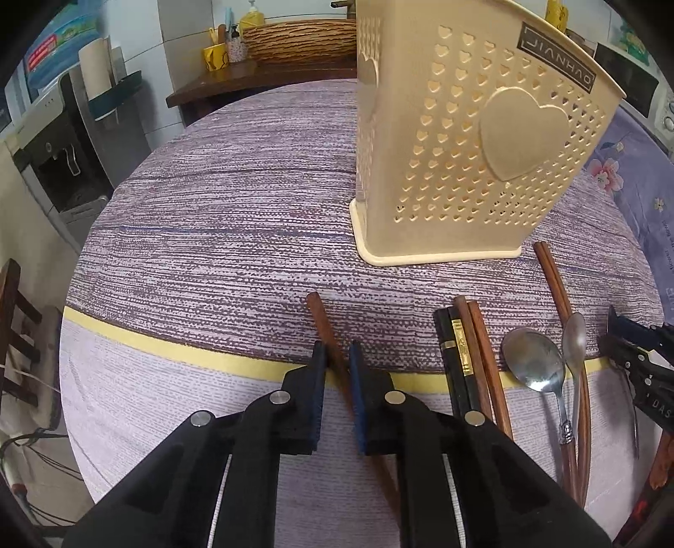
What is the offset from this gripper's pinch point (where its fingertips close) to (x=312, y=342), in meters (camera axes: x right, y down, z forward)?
(-0.013, -0.004, 0.002)

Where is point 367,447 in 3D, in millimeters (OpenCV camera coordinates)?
(9, 49, 65)

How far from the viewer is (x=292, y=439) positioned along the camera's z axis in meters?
0.07

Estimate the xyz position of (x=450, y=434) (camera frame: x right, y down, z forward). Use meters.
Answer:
(0.035, 0.047, 0.065)

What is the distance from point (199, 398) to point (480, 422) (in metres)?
0.13

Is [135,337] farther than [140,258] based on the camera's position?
No

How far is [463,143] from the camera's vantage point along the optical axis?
0.09m

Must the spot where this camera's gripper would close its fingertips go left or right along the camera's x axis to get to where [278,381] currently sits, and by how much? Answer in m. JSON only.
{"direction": "left", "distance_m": 0.029}

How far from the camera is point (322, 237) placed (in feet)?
0.55

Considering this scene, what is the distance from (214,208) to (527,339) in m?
0.24

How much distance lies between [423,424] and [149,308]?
6.65 inches

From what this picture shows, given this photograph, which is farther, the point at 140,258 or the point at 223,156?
the point at 223,156

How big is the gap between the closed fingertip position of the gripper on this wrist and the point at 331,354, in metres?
0.005

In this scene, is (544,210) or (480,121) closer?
(480,121)

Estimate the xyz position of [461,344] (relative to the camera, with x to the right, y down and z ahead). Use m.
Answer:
(0.066, 0.033, 0.126)

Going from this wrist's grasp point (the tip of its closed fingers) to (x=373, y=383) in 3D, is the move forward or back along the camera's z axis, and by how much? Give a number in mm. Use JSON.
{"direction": "back", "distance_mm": 40}

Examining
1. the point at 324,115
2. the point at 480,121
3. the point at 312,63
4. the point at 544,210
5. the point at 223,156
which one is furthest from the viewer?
the point at 312,63

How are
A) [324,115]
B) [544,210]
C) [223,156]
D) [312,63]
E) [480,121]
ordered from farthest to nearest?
[312,63] > [324,115] > [223,156] > [544,210] > [480,121]

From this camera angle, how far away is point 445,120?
77mm

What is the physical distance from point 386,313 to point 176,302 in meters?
0.13

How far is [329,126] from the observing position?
0.844ft

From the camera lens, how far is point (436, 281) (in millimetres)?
153

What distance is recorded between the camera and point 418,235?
14.0 centimetres

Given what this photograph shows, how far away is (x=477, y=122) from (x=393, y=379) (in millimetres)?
123

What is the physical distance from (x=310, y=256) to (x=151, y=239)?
0.14 metres

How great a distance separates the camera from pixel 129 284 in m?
0.15

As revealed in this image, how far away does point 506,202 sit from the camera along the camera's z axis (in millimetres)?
117
